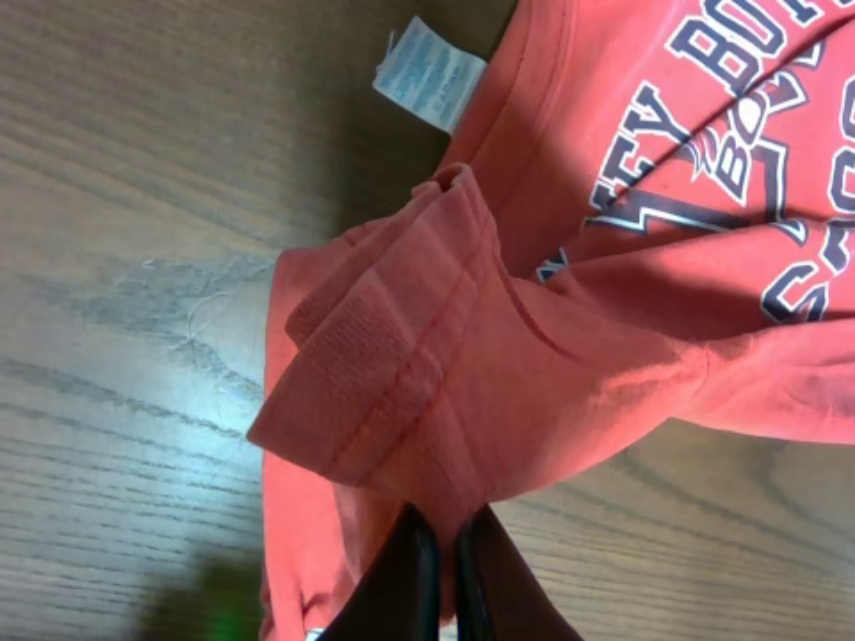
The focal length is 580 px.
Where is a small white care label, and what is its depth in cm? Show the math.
Location: (430, 72)
Endpoints: (392, 50), (468, 100)
Span in the image = sqrt((468 - 392)^2 + (100 - 50)^2) = 91 px
Physical span: about 3.6 cm
Distance from the camera = focal length * physical span / span in the image = 580 * 3.6 / 91 = 22.9 cm
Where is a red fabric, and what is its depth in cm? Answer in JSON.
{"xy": [722, 269], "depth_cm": 26.4}
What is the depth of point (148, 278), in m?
0.227
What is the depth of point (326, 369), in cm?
9.8
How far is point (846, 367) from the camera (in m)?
0.291
